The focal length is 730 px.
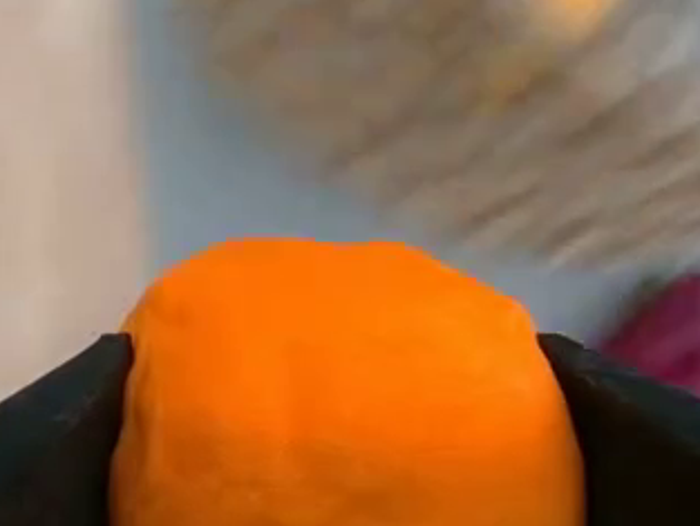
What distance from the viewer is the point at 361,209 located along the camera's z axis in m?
0.342

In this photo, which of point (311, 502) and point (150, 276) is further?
point (150, 276)

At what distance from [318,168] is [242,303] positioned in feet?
0.786

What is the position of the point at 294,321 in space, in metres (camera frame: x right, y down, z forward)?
(-0.008, 0.008, 0.098)

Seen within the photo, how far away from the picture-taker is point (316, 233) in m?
0.330

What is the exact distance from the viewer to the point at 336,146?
33.6cm

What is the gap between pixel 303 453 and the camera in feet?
0.275

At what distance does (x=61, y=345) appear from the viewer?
0.909 feet

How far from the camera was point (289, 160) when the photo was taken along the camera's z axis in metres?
0.331

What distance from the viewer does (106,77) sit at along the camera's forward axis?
0.309 m

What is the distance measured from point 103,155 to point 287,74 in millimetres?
93

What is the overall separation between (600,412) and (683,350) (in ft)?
0.892

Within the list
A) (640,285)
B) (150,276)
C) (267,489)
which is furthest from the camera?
(640,285)

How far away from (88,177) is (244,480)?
0.795 feet

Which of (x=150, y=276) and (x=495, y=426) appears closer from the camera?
(x=495, y=426)

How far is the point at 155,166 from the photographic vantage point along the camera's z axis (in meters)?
0.308

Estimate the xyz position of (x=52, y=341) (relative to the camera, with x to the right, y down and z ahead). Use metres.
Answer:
(-0.118, 0.031, 0.276)

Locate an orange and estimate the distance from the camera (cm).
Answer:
(334,424), 8.6 cm
